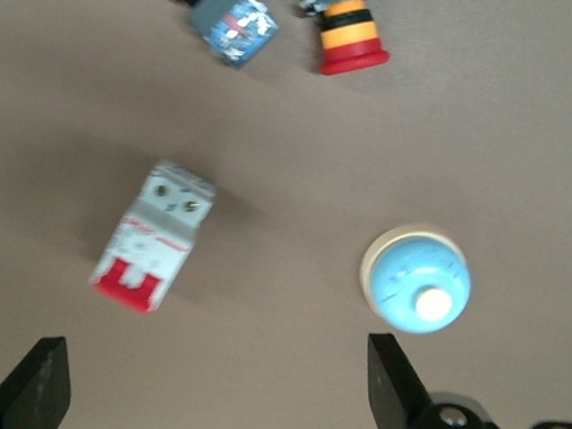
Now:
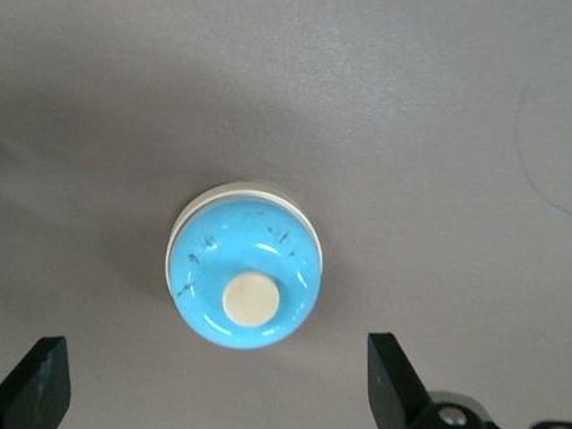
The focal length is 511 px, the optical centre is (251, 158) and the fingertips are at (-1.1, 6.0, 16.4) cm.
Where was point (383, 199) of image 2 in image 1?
[505, 232]
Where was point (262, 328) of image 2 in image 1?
[438, 320]
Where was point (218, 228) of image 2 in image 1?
[408, 260]
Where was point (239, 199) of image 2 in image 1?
[415, 238]
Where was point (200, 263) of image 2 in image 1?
[398, 283]
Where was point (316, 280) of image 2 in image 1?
[468, 288]
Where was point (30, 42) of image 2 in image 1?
[277, 144]
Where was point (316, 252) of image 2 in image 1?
[466, 269]
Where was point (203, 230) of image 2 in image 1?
[397, 262]
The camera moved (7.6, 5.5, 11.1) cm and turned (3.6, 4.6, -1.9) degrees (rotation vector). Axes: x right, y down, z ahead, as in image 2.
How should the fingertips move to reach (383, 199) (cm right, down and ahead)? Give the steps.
In image 1: (505, 232)
Lens distortion: small
Without the rotation = (505, 232) rotated by (-3.6, -4.6, 1.9) degrees = (455, 269)
Parallax in x = 455 - 383 = 72 px
Pixels from centre = 455 - 251 = 204 px
Depth = (focal length * move right - pixels from centre * move ahead) / parallax = (511 * 7.6 - 204 * 11.1) / 72 = (3883.6 - 2264.4) / 72 = 1619.2 / 72 = 22.5 cm
Right of the camera = (x - centre x) * depth / focal length = (383 - 251) * 22.5 / 511 = 5.8 cm
Down from the camera = (y - centre y) * depth / focal length = (199 - 158) * 22.5 / 511 = 1.8 cm
Offset = (right, down, depth) - fingertips = (5.8, 1.8, 22.5) - (-1.1, 6.0, 16.4) = (6.9, -4.2, 6.1) cm
Is that point where the fingertips would close? no
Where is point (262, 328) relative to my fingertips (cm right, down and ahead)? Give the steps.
In image 1: (438, 320)
Lens distortion: small
Without the rotation = (438, 320) rotated by (-3.6, -4.6, 1.9) degrees = (390, 357)
Parallax in x = 390 - 262 = 128 px
Pixels from centre = 390 - 251 = 139 px
Depth = (focal length * move right - pixels from centre * move ahead) / parallax = (511 * 7.6 - 139 * 11.1) / 128 = (3883.6 - 1542.9) / 128 = 2340.7 / 128 = 18.3 cm
Right of the camera = (x - centre x) * depth / focal length = (262 - 251) * 18.3 / 511 = 0.4 cm
Down from the camera = (y - centre y) * depth / focal length = (328 - 158) * 18.3 / 511 = 6.1 cm
Offset = (right, down, depth) - fingertips = (0.4, 6.1, 18.3) - (-1.1, 6.0, 16.4) = (1.5, 0.1, 1.9) cm
Is that point where the fingertips would close? no
